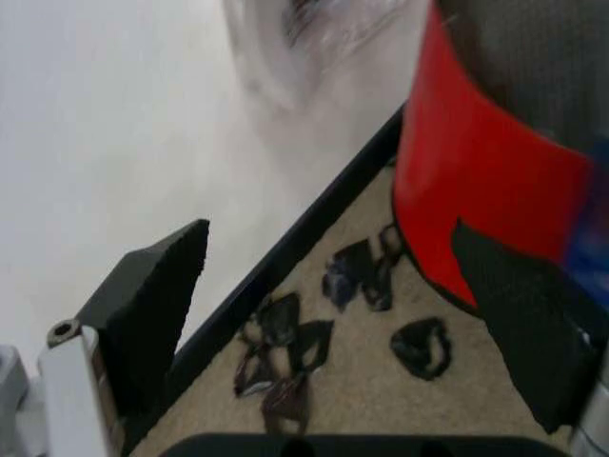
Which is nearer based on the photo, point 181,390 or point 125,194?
point 125,194

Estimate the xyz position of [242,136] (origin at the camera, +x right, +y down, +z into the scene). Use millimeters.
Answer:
(-72, -84, 371)

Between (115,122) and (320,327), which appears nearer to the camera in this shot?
(115,122)

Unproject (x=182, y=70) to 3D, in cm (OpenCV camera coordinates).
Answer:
(-12.0, -12.0, 30.9)

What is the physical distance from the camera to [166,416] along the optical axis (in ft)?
1.466

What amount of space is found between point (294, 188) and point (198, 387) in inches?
10.18

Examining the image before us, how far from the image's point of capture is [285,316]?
1.488 ft

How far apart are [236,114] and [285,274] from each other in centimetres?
20.5

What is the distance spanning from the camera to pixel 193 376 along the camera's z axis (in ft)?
1.480

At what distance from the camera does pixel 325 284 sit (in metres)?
0.461

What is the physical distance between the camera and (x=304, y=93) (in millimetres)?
354

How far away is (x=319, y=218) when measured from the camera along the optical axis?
48.7 cm

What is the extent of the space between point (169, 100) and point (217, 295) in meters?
0.208

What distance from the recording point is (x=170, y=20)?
0.288 meters

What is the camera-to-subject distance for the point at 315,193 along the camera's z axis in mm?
473

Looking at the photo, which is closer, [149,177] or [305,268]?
[149,177]

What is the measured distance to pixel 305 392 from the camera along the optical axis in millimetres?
399

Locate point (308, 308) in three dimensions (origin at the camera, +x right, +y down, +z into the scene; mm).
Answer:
(9, 86, 452)

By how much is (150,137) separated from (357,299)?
0.978 ft

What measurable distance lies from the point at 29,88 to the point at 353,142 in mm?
381

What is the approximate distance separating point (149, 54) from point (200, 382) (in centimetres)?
33.4
